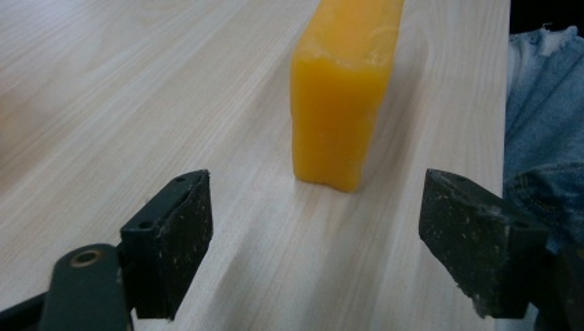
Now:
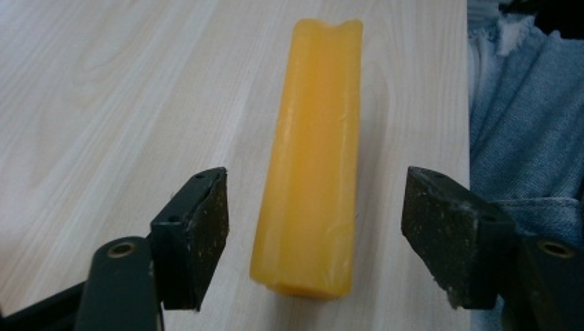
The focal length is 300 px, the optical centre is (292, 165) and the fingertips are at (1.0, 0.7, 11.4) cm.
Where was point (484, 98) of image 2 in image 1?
[522, 88]
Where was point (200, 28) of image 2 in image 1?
out of view
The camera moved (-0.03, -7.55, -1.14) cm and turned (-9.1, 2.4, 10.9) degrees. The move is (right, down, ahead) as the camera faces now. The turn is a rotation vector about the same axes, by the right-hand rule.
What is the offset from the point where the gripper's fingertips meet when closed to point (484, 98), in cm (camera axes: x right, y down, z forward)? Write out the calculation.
Same point in image 1: (522, 88)
Lens distortion: small
Without the rotation = (522, 88) rotated by (9.1, -2.4, -10.9) degrees = (493, -6)
Disparity in y = -6 - 98 = -104 px
Pixels from centre = -6 - 165 = -171 px
Depth = (focal length × move down - pixels from centre × move ahead) / disparity = (300 × (-7.55) - (-171) × (-1.14)) / (-104) = (-2265 - 194.94) / (-104) = -2459.94 / (-104) = 23.7 cm
Right of the camera ≈ 15.3 cm
Down from the camera ≈ -5.4 cm
Offset = (right, down, depth) - fingertips = (15.3, -5.4, 23.7) - (1.0, 0.7, 11.4) = (14.3, -6.1, 12.3) cm
If I closed now, would that point be between the fingertips? no
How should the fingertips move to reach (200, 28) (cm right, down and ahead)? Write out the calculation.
Same point in image 1: out of view, so can't triangulate
Depth ≈ 23.3 cm
Right of the camera ≈ -7.2 cm
Down from the camera ≈ -10.8 cm
Offset = (right, down, depth) - fingertips = (-7.2, -10.8, 23.3) - (1.0, 0.7, 11.4) = (-8.2, -11.5, 11.9) cm
If I closed now, would that point be between the fingertips? no
